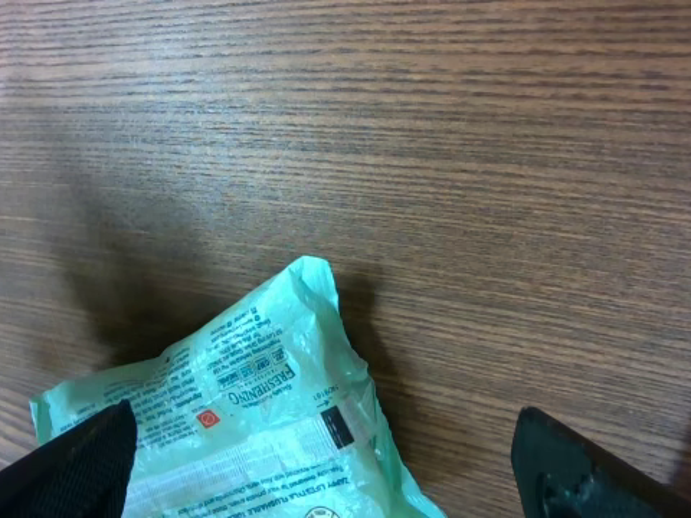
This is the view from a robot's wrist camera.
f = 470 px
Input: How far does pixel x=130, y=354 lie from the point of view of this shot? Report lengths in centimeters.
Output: Its depth is about 17.3 cm.
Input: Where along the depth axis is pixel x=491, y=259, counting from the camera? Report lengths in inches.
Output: Roughly 5.2 in from the viewpoint.
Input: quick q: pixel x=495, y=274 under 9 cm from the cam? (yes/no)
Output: No
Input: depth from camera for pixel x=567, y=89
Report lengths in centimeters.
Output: Depth: 12.4 cm.
